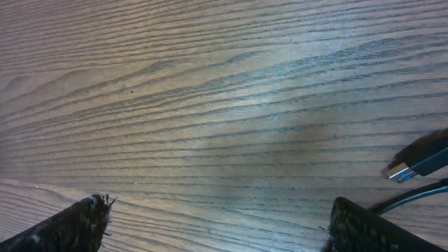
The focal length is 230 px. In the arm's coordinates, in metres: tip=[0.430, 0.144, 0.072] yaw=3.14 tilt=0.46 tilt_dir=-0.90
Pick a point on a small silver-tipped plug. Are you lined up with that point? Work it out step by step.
Small silver-tipped plug: at (420, 162)
Spot straight below the gripper: (253, 164)
Error right in the picture: about 0.097 m
Error up in the picture: about 0.011 m
Picture right, in the arm's axes = (cos(yaw), sin(yaw)) = (cos(3.14), sin(3.14)) = (-1.000, 0.002)
Picture up, in the arm's axes = (-sin(yaw), cos(yaw)) = (-0.002, -1.000)
Move = error right * picture right + error up * picture up = 0.097 * (-1.000, 0.002) + 0.011 * (-0.002, -1.000) = (-0.097, -0.011) m
Target = tip + move = (0.430, 0.144) + (-0.097, -0.011) = (0.333, 0.133) m
Length of the move = sqrt((-0.097)^2 + (-0.011)^2) = 0.098 m
Lined up (within 0.02 m)? 0.098 >= 0.02, so no
